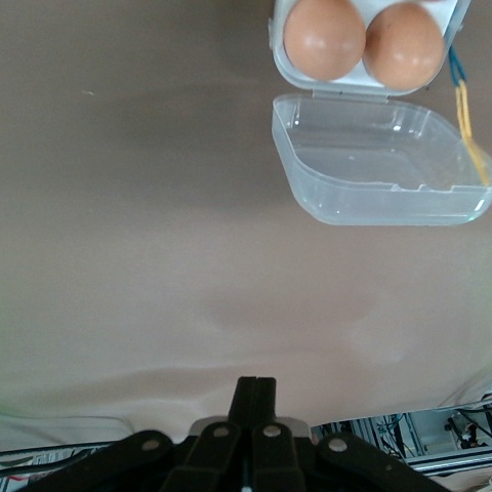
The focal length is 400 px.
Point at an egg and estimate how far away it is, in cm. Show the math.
Position in the image: (324, 38)
Edge pixels: (283, 40), (365, 40)
Size in the image = 365 − 283 = 82 px
Real size ≈ 4.2 cm
Distance = focal length × real size ÷ size in the image = 400 × 4.2 ÷ 82 = 20.5 cm
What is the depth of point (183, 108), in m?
0.26
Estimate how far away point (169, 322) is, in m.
0.43
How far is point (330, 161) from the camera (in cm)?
22.9
